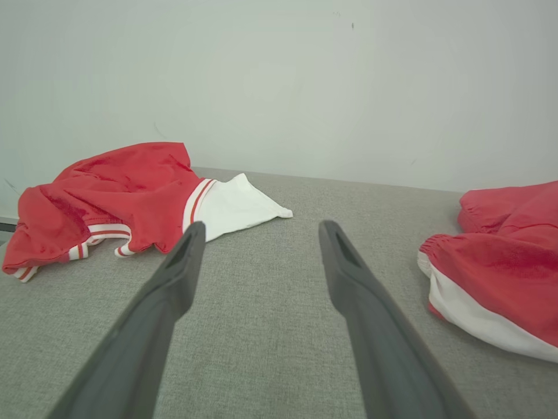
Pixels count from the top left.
Please tell me the depth of the spot at (64, 32) as seen from the camera. Report lengths in centimetres. Round it.

56

If I'm looking through this camera, how far away is the spot at (274, 397)? Report lengths in centimetres. Round it.

18

What is the distance between the camera and the spot at (190, 64)? Report lengths in centimetres. Round it.

58

Between the spot at (64, 32) and the spot at (437, 341), how far is it? Report lengths in centimetres. Round it.

81

